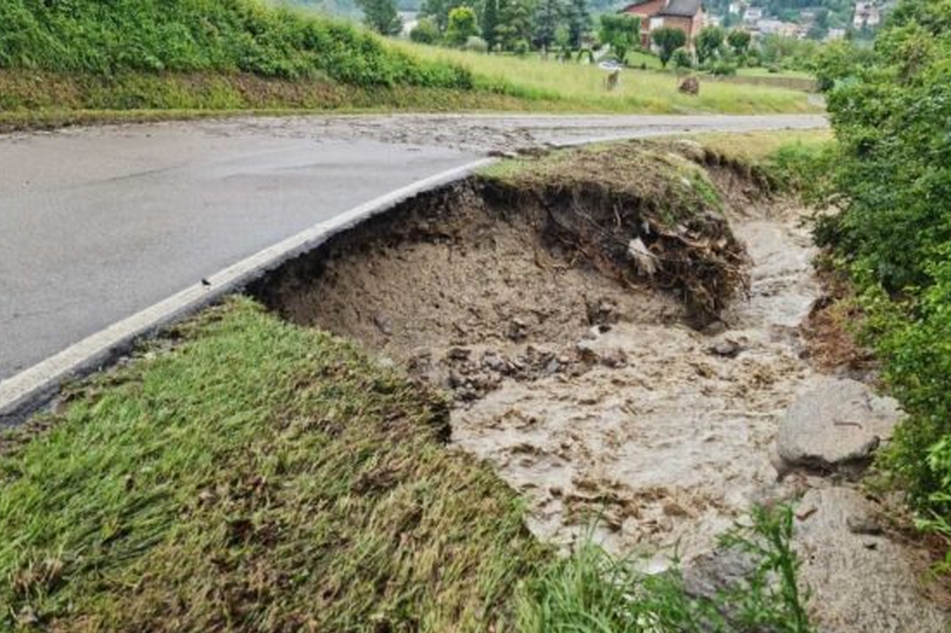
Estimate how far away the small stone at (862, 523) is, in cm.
333.5
